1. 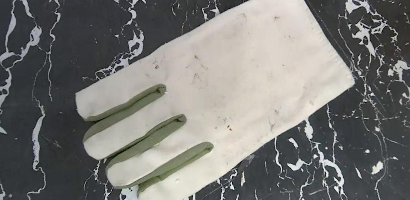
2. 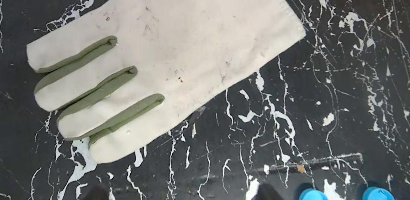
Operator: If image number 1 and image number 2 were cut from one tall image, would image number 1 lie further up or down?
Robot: Up.
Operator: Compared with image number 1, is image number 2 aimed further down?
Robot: Yes.
